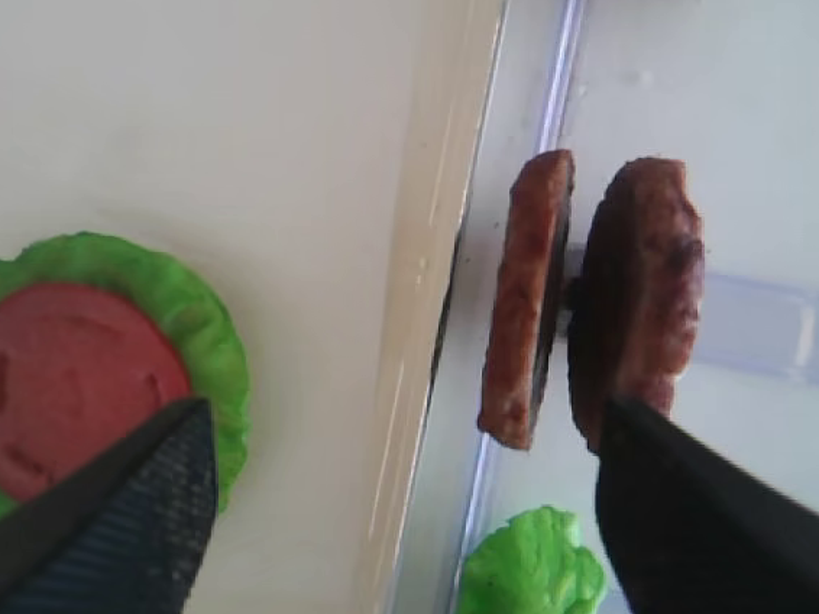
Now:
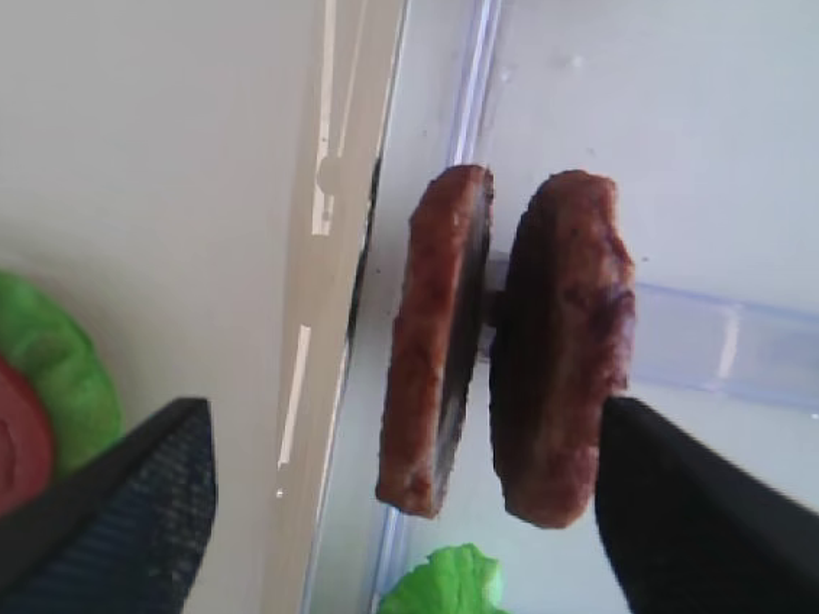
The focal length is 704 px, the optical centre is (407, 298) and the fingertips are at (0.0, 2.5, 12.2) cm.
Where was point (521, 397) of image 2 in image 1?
[601, 349]
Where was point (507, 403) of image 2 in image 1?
[585, 363]
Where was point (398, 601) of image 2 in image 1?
[480, 561]
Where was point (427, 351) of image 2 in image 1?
[528, 291]
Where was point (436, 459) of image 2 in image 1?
[531, 390]
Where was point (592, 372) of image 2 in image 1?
[668, 306]
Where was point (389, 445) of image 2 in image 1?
[494, 373]
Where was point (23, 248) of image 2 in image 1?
[173, 238]
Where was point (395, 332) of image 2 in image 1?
[499, 282]
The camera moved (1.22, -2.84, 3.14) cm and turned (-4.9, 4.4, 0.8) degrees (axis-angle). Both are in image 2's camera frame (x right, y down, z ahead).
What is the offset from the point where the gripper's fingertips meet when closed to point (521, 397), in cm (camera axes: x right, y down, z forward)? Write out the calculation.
Match in image 1: (601, 349)
Lens distortion: small
Corrected for the turn = (601, 349) rotated by (4.9, -4.4, -0.8) degrees = (544, 286)
Parallax in y = 286 - 397 = -111 px
Pixels from centre = 286 - 298 = -12 px
Depth = (focal length * move down - pixels from centre * move ahead) / parallax = (704 * (-2.84) - (-12) * 3.14) / (-111) = (-1999.36 - (-37.68)) / (-111) = -1961.68 / (-111) = 17.7 cm
Right of the camera = (x - centre x) * depth / focal length = (521 - 407) * 17.7 / 704 = 2.9 cm
Down from the camera = (y - centre y) * depth / focal length = (397 - 298) * 17.7 / 704 = 2.5 cm
From the fingertips = (right, down, depth) - fingertips = (2.9, 2.5, 17.7) - (0.0, 2.5, 12.2) = (2.9, 0.0, 5.5) cm
If I closed now, would that point be between the fingertips? no
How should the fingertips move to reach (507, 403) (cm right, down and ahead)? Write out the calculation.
Match in image 1: (585, 363)
Lens distortion: small
Corrected for the turn = (585, 363) rotated by (4.9, -4.4, -0.8) degrees = (528, 300)
Parallax in y = 300 - 403 = -103 px
Pixels from centre = 300 - 298 = 2 px
Depth = (focal length * move down - pixels from centre * move ahead) / parallax = (704 * (-2.84) - 2 * 3.14) / (-103) = (-1999.36 - 6.28) / (-103) = -2005.64 / (-103) = 19.5 cm
Right of the camera = (x - centre x) * depth / focal length = (507 - 407) * 19.5 / 704 = 2.8 cm
Down from the camera = (y - centre y) * depth / focal length = (403 - 298) * 19.5 / 704 = 2.9 cm
From the fingertips = (right, down, depth) - fingertips = (2.8, 2.9, 19.5) - (0.0, 2.5, 12.2) = (2.8, 0.4, 7.3) cm
If I closed now, would that point be between the fingertips? no
